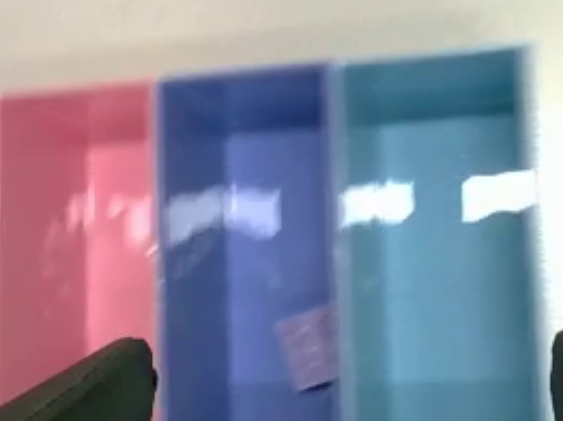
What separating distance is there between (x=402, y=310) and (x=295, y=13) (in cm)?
15.2

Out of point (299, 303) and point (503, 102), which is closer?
point (503, 102)

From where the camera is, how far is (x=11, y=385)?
1.203 feet

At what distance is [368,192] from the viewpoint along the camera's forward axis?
36.3 centimetres

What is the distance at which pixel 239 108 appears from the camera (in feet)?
1.246

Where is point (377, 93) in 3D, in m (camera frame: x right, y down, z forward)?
(0.040, -0.049, 0.356)

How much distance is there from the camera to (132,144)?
16.86 inches

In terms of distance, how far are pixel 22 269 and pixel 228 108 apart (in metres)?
0.113

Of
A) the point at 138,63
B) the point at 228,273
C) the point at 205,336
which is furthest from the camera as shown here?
the point at 138,63

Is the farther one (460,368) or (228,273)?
(228,273)

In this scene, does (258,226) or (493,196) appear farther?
(258,226)

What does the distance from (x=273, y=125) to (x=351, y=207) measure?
0.081 metres

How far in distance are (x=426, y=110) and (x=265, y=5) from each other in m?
0.100

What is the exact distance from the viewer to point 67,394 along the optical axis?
11.5cm

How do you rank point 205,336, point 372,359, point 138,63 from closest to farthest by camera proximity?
1. point 372,359
2. point 205,336
3. point 138,63

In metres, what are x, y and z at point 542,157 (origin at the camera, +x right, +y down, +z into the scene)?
(0.116, -0.024, 0.369)

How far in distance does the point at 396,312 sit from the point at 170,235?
10.5 centimetres

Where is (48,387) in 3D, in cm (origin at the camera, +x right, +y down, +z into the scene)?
(-3.2, 2.4, 11.9)

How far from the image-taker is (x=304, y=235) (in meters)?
0.395

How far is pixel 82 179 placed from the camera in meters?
0.430

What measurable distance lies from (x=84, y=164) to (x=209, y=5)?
100 mm

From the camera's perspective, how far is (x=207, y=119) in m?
0.388

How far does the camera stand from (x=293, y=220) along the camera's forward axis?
39.7 centimetres
